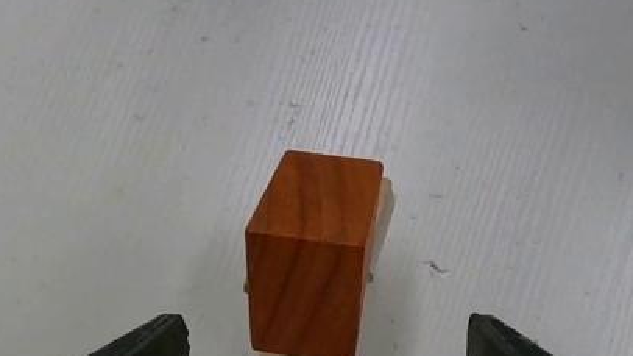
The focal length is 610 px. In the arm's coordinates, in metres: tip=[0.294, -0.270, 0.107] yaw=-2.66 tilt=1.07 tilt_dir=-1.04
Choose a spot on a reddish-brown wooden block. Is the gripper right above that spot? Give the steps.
Reddish-brown wooden block: at (307, 234)
Spot straight below the gripper: (328, 332)
Error right in the image ≈ -0.002 m
Error up in the image ≈ 0.022 m
Image right, in the arm's axes = (cos(yaw), sin(yaw)) = (cos(-2.66), sin(-2.66)) = (-0.886, -0.463)
Image up, in the arm's axes = (-sin(yaw), cos(yaw)) = (0.463, -0.886)
Move = error right × image right + error up × image up = -0.002 × (-0.886, -0.463) + 0.022 × (0.463, -0.886) = (0.012, -0.019) m
Goal = tip + move = (0.294, -0.270) + (0.012, -0.019) = (0.306, -0.289) m
Length of the move = √(0.012² + (-0.019)²) = 0.022 m
Lined up (within 0.02 m)? 0.022 ≥ 0.02, so no
